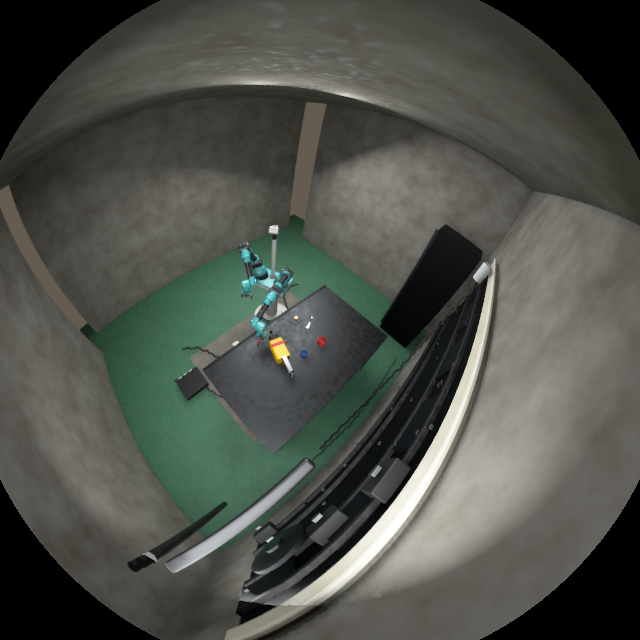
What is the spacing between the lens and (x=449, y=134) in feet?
4.645

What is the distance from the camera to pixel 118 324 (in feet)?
8.475

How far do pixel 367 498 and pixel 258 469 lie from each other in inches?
73.79

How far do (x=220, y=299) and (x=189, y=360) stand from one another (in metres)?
1.156

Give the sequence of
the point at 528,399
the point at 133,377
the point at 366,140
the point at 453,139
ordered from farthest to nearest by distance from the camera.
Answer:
the point at 366,140 > the point at 133,377 > the point at 453,139 > the point at 528,399

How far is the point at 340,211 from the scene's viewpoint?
3.611 metres

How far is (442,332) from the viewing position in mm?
2094

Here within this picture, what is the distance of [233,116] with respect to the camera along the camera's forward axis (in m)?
2.009

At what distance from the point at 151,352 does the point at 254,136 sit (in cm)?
380.1

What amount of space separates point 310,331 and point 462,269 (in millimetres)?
1882

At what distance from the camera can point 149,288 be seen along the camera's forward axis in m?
2.986

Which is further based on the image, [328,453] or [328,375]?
[328,453]

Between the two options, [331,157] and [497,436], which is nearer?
[497,436]

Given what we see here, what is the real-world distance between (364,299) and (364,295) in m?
0.102

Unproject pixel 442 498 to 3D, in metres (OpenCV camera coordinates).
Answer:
(0.367, 0.535, 0.413)

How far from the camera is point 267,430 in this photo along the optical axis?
64.45 inches

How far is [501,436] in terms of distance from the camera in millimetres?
406

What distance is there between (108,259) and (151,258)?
2.577 feet

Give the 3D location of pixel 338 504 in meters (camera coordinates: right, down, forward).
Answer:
(0.100, 0.994, 0.859)

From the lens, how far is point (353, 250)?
3938 mm

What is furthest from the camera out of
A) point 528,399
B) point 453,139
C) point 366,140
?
point 366,140

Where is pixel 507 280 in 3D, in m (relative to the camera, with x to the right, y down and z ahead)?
(1.399, -0.295, 1.161)
